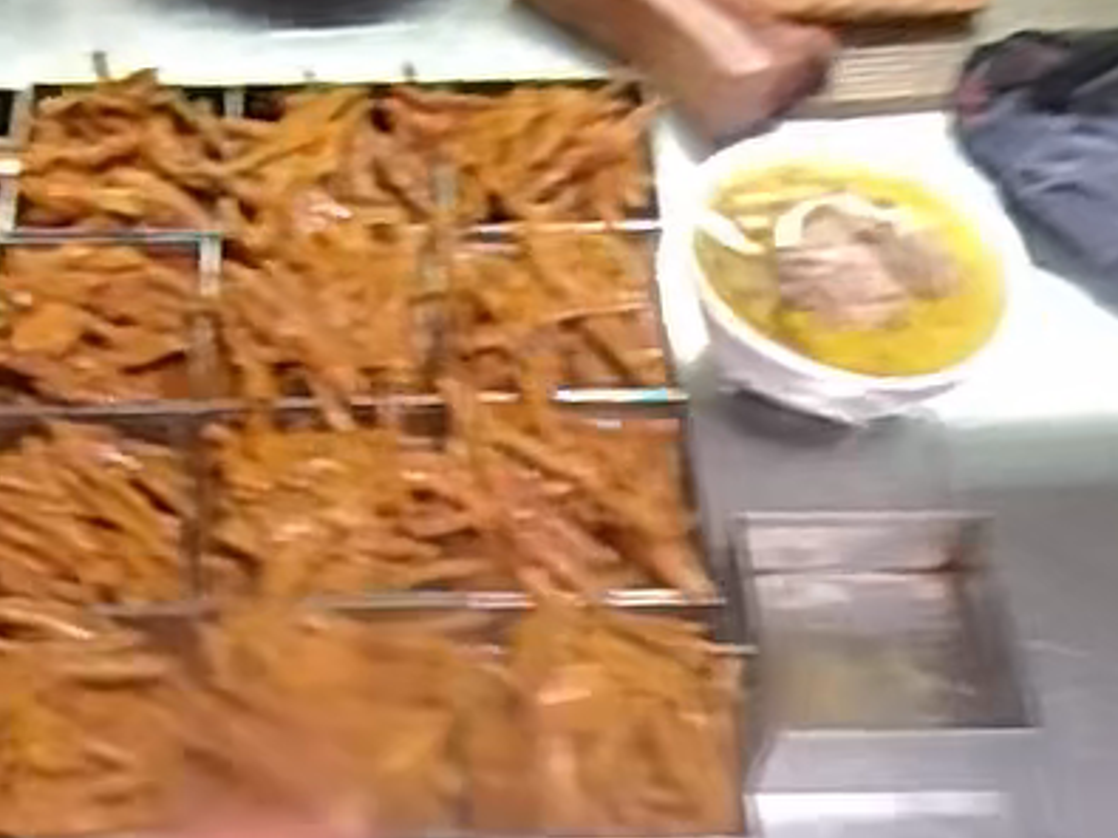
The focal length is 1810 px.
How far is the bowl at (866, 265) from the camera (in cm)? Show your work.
Edge pixels: (690, 276), (1009, 276)
True span ≈ 16.3 cm
Span in the image = 1009 − 690 = 319 px
Distance from the camera = focal length × true span / span in the image = 1810 × 16.3 / 319 = 92.5 cm
